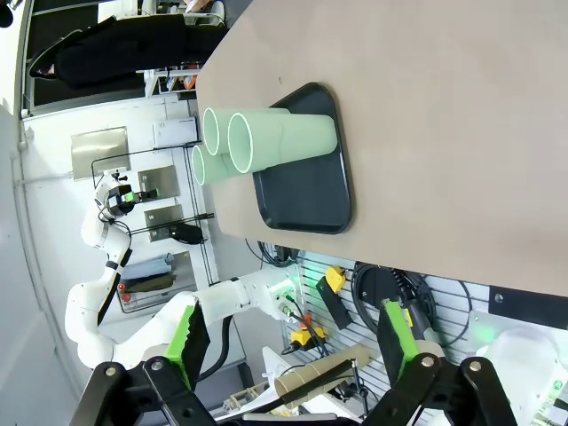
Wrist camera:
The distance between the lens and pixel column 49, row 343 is 291.9 centimeters.
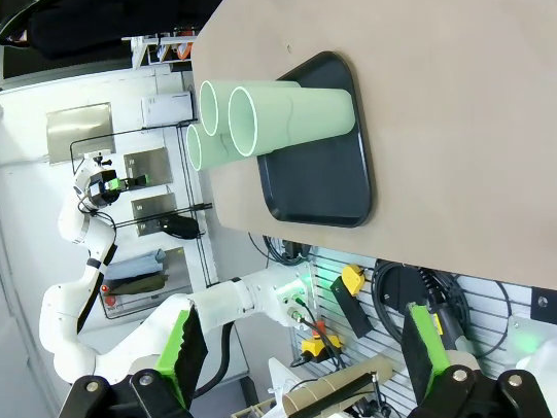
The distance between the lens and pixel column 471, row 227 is 37.0 centimeters.
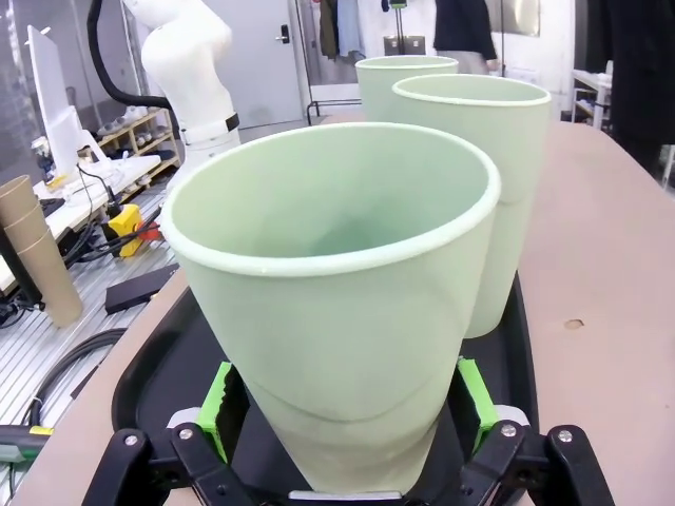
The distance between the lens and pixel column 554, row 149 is 52.5 centimeters.
